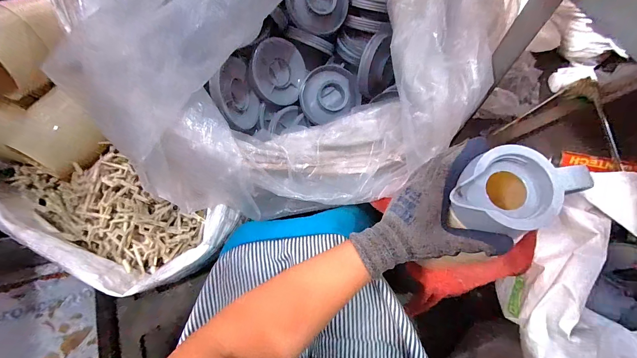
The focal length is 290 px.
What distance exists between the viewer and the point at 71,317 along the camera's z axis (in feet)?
2.306

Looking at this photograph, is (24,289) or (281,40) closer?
(281,40)

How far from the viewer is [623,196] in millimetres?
427

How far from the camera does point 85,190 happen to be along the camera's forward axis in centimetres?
56.5

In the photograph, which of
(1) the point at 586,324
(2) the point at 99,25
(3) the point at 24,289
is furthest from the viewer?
(3) the point at 24,289

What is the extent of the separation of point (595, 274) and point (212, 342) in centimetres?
51.8

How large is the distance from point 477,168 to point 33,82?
30.26 inches

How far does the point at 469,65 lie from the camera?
42.8cm

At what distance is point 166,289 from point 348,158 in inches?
22.19

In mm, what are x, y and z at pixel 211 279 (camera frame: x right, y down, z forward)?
(-163, 154, 448)

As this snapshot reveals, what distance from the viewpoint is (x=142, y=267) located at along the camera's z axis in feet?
1.774

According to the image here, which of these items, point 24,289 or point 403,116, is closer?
point 403,116

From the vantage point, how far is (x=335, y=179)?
0.510 metres

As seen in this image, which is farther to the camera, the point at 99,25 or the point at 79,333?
the point at 79,333

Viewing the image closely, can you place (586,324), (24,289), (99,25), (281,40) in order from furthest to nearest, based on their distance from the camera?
(24,289), (281,40), (586,324), (99,25)

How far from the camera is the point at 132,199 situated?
0.554 m

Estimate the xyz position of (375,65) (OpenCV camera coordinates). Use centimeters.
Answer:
(12.2, -24.1, 62.4)

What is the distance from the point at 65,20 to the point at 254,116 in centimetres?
32.9

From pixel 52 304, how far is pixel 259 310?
0.740m

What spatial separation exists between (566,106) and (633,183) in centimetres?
61.0

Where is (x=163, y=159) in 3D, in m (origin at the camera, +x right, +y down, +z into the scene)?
(-0.234, -0.029, 0.443)

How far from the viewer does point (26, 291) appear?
70.4 centimetres

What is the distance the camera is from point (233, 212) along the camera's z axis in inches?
21.81
